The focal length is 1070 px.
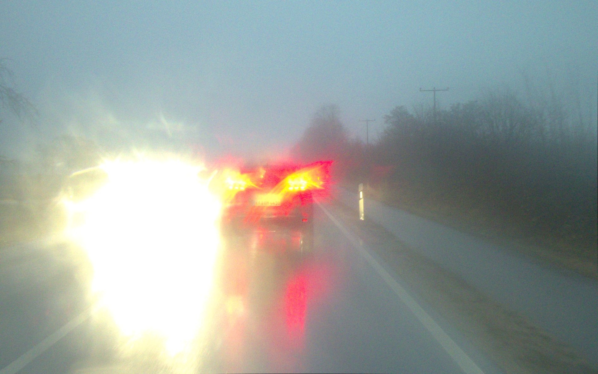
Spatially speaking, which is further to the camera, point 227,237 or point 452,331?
point 227,237

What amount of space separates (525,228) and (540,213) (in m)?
0.78

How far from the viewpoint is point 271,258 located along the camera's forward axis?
1881 centimetres

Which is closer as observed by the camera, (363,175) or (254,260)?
(254,260)

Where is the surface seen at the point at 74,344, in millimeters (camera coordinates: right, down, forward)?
(-1935, 1389, 9273)

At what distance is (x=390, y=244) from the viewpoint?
21958mm

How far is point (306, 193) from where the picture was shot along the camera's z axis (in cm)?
1887

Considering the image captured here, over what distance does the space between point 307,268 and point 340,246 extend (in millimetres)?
724

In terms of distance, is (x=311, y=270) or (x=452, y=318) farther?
(x=311, y=270)

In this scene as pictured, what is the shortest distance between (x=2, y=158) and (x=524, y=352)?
38965 millimetres

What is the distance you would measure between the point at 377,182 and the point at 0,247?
39.6 ft

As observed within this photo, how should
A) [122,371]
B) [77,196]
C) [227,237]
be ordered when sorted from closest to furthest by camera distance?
[122,371]
[227,237]
[77,196]

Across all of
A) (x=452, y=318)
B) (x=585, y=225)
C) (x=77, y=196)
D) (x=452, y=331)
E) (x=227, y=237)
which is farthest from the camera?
(x=77, y=196)

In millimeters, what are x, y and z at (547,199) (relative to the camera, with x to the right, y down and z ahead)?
(6009, 397, 25602)

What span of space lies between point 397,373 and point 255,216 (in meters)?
11.0

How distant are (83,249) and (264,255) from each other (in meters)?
13.7

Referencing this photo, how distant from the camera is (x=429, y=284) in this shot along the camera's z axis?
14886 mm

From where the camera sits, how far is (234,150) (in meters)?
18.6

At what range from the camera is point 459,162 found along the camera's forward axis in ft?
146

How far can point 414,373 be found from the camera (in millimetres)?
7844

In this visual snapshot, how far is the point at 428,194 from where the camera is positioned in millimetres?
47651

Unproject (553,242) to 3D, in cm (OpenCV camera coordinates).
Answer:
(588, 135, 2451)

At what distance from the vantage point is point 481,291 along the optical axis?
14.2 m
